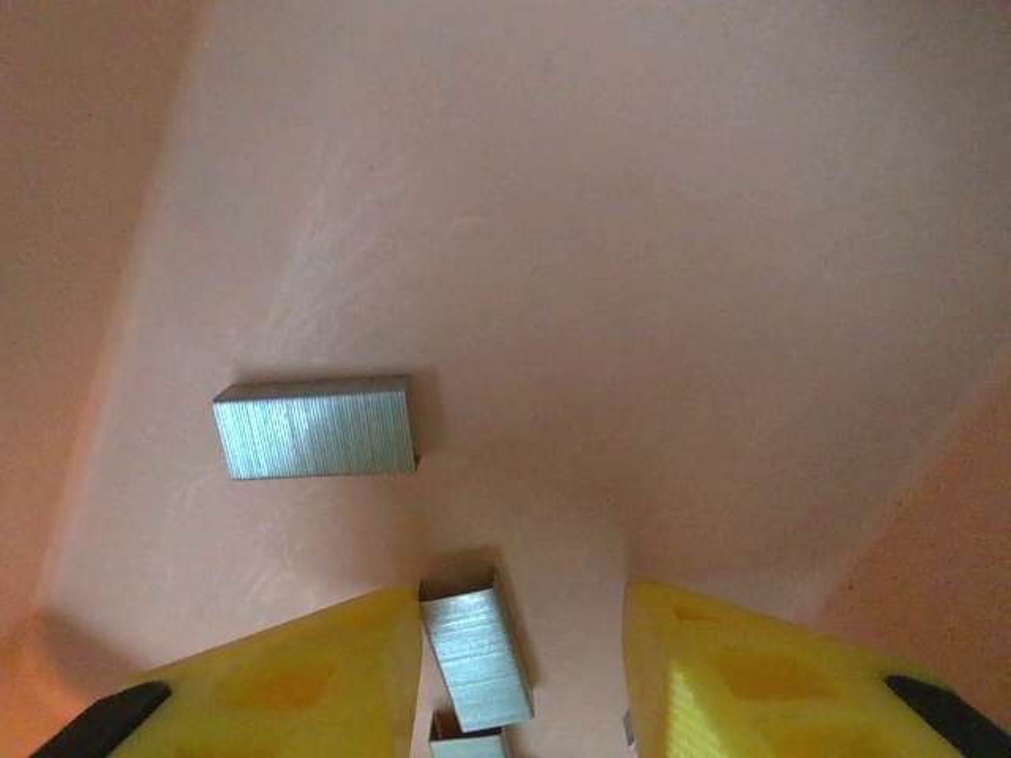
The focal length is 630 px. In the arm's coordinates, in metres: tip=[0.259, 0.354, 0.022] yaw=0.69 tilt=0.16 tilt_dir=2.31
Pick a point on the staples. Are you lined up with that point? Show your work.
Staples: at (474, 651)
Spot straight below the gripper: (518, 584)
Error right in the image ≈ -0.007 m
Error up in the image ≈ -0.010 m
Image right, in the arm's axes = (cos(yaw), sin(yaw)) = (cos(0.69), sin(0.69)) = (0.771, 0.637)
Image up, in the arm's axes = (-sin(yaw), cos(yaw)) = (-0.637, 0.771)
Move = error right * image right + error up * image up = -0.007 * (0.771, 0.637) + (-0.010) * (-0.637, 0.771) = (0.001, -0.012) m
Goal = tip + move = (0.259, 0.354) + (0.001, -0.012) = (0.260, 0.342) m
Length of the move = sqrt(0.001^2 + (-0.012)^2) = 0.012 m
Lined up (within 0.02 m)? 0.012 < 0.02, so yes
